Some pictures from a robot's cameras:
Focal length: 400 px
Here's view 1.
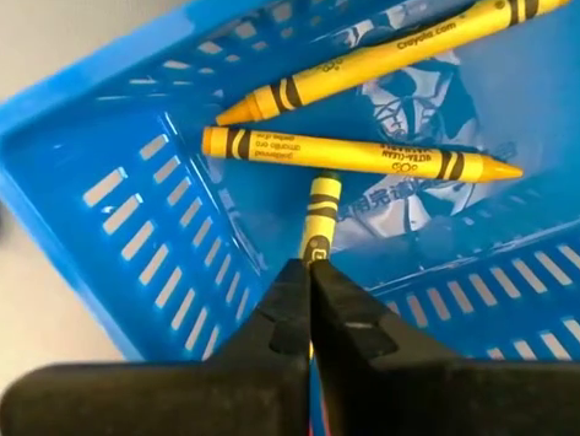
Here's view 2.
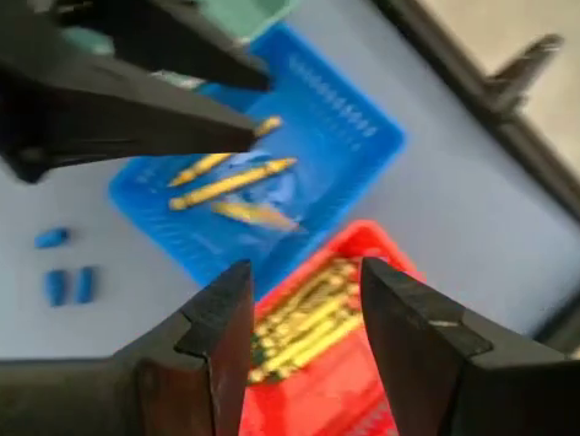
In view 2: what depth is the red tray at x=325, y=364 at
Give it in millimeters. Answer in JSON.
{"answer_mm": 273}

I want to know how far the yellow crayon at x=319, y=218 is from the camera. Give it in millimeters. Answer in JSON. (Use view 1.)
{"answer_mm": 113}

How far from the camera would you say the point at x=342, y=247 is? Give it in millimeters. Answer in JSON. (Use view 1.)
{"answer_mm": 133}

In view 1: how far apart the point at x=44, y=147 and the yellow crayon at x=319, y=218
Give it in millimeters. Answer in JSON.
{"answer_mm": 70}

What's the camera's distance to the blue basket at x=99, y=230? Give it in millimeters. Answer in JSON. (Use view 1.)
{"answer_mm": 77}

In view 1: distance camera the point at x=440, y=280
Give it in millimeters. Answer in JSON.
{"answer_mm": 135}

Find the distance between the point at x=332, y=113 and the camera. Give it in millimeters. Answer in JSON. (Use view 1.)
{"answer_mm": 115}

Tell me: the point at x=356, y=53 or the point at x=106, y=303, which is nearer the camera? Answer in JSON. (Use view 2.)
{"answer": "point at x=106, y=303"}

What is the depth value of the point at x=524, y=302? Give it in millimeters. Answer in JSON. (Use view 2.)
{"answer_mm": 302}

